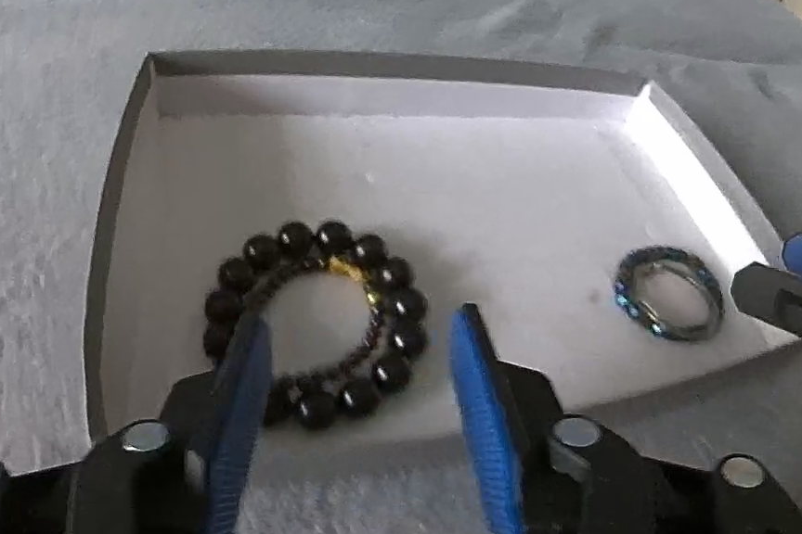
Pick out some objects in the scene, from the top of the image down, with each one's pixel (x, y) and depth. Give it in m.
1. blue metallic bracelet: [686, 265], 0.247 m
2. black bead bracelet: [354, 386], 0.173 m

